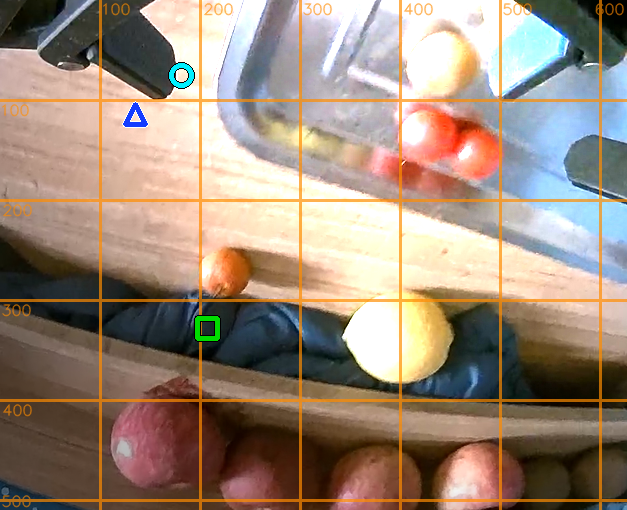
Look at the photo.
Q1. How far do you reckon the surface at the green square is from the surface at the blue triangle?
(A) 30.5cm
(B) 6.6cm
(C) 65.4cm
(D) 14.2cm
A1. (D) 14.2cm

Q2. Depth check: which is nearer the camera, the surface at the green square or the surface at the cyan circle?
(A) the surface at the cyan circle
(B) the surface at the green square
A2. (A) the surface at the cyan circle

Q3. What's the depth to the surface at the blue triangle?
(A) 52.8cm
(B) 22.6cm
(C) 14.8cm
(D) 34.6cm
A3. (B) 22.6cm

